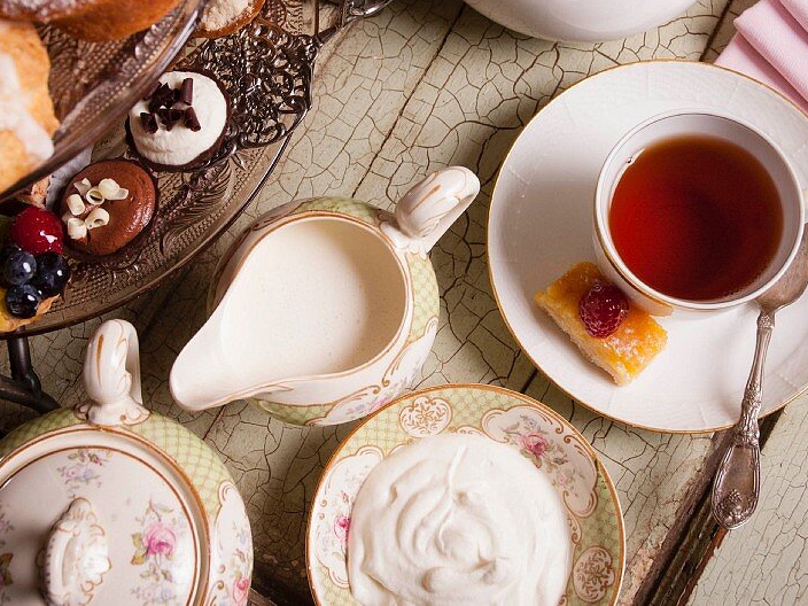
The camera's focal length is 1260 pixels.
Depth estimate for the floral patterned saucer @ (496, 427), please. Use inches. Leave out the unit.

20.8

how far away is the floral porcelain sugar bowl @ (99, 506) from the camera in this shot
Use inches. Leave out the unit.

17.7

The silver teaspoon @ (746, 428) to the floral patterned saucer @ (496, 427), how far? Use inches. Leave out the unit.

4.0

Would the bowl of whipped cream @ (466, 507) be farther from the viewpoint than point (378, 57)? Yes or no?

no

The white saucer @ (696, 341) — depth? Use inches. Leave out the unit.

21.0

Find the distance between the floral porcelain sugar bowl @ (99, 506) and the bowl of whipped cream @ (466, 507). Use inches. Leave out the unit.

5.9

